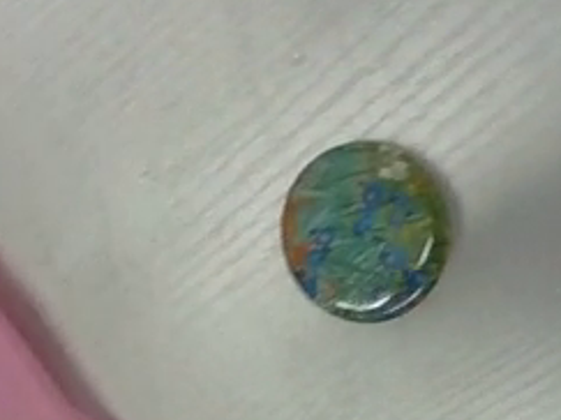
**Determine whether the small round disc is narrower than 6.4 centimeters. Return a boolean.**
true

